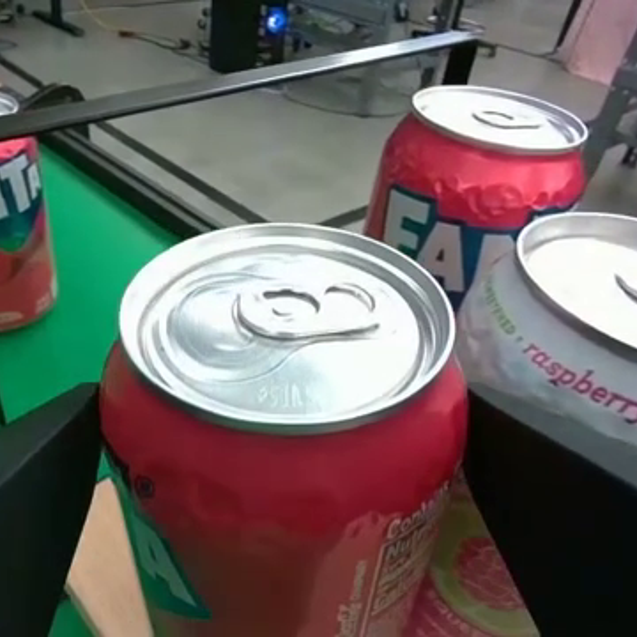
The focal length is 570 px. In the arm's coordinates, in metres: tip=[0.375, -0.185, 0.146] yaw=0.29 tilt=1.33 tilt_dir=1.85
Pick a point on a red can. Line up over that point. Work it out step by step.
Red can: at (283, 441)
Going straight down, the gripper lands at: (293, 411)
Error right in the image ≈ -0.005 m
Error up in the image ≈ -0.025 m
Image right, in the arm's axes = (cos(yaw), sin(yaw)) = (cos(0.29), sin(0.29)) = (0.958, 0.286)
Image up, in the arm's axes = (-sin(yaw), cos(yaw)) = (-0.286, 0.958)
Move = error right * image right + error up * image up = -0.005 * (0.958, 0.286) + (-0.025) * (-0.286, 0.958) = (0.002, -0.025) m
Goal = tip + move = (0.375, -0.185) + (0.002, -0.025) = (0.377, -0.210) m
Distance to move = sqrt(0.002^2 + (-0.025)^2) = 0.025 m
Lined up before the move (within 0.02 m)? 0.025 >= 0.02, so no
